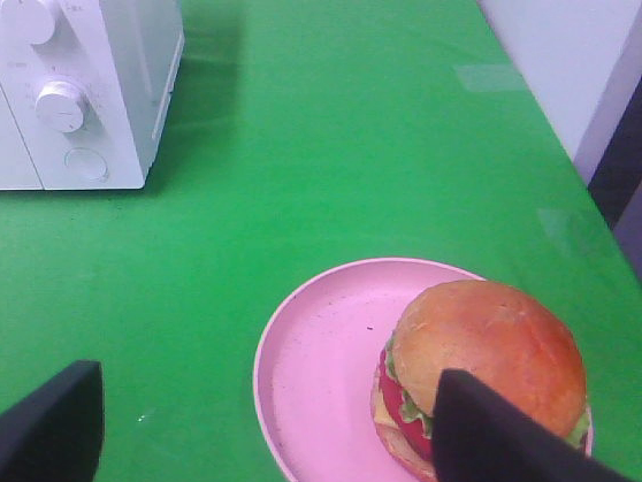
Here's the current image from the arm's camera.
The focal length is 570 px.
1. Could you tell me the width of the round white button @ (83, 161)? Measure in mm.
34
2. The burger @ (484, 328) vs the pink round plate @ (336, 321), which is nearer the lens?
burger
